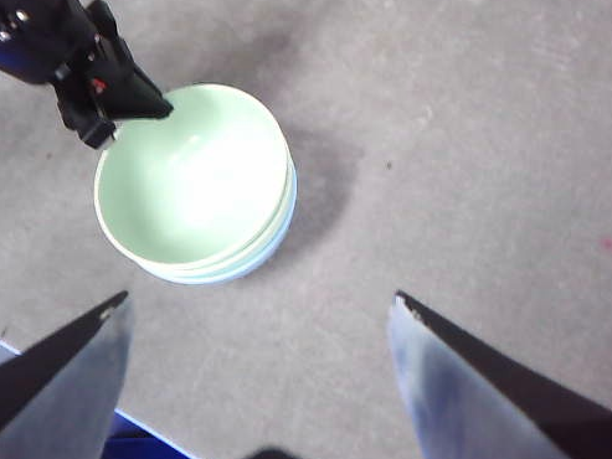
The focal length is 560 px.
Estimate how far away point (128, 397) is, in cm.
40.2
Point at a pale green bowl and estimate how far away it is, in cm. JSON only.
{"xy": [191, 184], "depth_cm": 42.8}
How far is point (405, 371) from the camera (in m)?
0.120
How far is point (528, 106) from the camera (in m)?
0.440
